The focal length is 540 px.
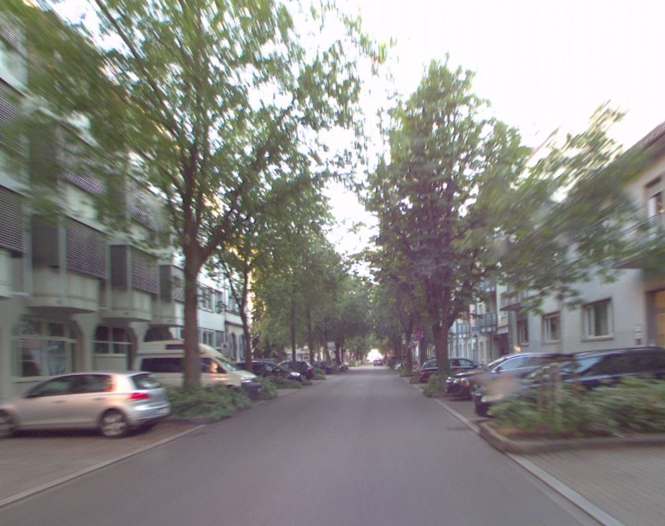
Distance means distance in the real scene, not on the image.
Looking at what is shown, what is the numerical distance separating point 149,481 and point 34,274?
13350mm

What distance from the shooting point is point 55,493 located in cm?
686

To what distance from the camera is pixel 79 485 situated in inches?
287

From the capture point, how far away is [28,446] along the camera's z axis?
10929 mm

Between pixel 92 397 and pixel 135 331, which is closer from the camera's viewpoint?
pixel 92 397

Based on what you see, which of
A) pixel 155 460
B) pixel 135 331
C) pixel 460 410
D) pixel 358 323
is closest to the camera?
pixel 155 460

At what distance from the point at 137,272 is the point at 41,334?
513 centimetres

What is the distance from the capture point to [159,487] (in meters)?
6.72

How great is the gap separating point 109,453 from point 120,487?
3317mm

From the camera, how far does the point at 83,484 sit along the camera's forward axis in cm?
727

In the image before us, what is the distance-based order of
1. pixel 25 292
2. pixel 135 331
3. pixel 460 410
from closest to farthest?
pixel 460 410 → pixel 25 292 → pixel 135 331

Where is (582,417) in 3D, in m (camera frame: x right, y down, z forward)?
(3.97, 2.39, 7.98)

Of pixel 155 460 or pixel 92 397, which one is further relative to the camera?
pixel 92 397

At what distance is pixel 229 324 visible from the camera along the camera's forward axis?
41199 mm

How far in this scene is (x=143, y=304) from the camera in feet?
78.6

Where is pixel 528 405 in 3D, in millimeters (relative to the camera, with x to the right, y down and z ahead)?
(3940, 2810, 10246)

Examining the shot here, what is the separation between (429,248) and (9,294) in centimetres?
1317

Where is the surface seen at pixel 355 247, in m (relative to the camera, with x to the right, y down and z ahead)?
(1.44, -0.71, 32.45)

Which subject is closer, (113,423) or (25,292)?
(113,423)

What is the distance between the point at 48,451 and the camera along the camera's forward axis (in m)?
10.2

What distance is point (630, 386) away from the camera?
9148 millimetres

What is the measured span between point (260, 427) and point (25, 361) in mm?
12783

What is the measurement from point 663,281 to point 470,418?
812 cm
